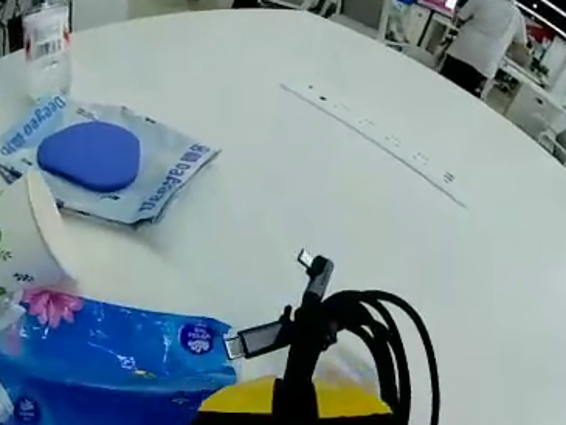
Looking through the camera, the long flush power strip at pixel (376, 135) is about 39.5cm away.
Looking through the camera, the tissue pack at pixel (103, 383) is about 11.4cm away.
Looking through the camera, the spot at (448, 168) is about 39.1cm away.
Looking through the camera, the spot at (19, 228) is about 12.7cm away.
Looking through the camera, the spot at (224, 185) is about 26.7cm away.
Looking through the camera, the spot at (510, 126) is about 69.3cm away.
